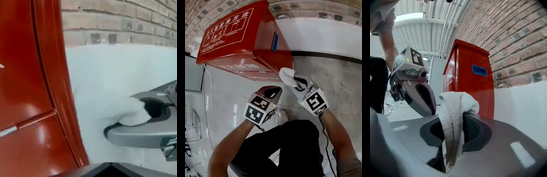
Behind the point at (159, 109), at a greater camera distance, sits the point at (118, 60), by 31.9 cm.
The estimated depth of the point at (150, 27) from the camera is 48.7 cm.
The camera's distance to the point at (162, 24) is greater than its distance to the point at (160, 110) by 37.9 cm.
